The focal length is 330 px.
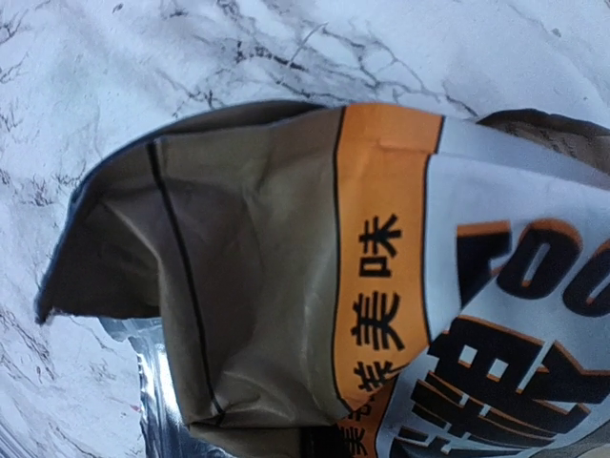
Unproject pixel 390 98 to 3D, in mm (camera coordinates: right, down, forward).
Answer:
(34, -46, 110)

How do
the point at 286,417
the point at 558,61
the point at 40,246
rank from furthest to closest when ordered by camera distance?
the point at 40,246
the point at 558,61
the point at 286,417

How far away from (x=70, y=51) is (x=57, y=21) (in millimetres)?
23

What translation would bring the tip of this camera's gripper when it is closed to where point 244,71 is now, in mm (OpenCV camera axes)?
(-20, -109, 17)

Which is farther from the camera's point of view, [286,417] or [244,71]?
[244,71]

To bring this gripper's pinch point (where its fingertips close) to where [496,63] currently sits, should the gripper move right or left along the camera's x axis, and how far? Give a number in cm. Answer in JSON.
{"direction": "right", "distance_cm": 8.0}

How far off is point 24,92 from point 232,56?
11.1 centimetres

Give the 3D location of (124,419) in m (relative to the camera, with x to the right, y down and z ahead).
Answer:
(-0.091, 0.102, 0.137)

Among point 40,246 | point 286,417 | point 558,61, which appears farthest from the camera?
point 40,246

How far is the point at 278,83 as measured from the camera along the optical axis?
111mm

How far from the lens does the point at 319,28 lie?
0.107 meters

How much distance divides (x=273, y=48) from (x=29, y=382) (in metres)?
0.225

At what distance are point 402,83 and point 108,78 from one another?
118 millimetres

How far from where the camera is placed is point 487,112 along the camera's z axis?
109mm

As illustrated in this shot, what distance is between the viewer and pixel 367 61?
10.9 centimetres

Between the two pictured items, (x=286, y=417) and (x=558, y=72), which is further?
(x=558, y=72)

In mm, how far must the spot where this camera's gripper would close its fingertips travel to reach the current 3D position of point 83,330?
110

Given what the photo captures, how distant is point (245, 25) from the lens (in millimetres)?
108

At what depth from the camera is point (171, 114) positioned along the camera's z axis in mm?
114

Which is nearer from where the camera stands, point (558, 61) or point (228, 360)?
point (228, 360)

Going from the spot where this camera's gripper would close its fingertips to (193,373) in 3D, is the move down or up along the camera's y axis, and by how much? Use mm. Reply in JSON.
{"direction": "up", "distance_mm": 21}

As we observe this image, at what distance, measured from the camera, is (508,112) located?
10.8cm

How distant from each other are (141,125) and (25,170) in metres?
0.071

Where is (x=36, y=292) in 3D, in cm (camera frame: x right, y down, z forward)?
(-13.2, 3.3, 12.8)

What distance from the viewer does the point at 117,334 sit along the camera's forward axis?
0.415 feet

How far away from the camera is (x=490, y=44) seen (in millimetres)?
105

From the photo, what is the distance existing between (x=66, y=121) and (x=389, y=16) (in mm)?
142
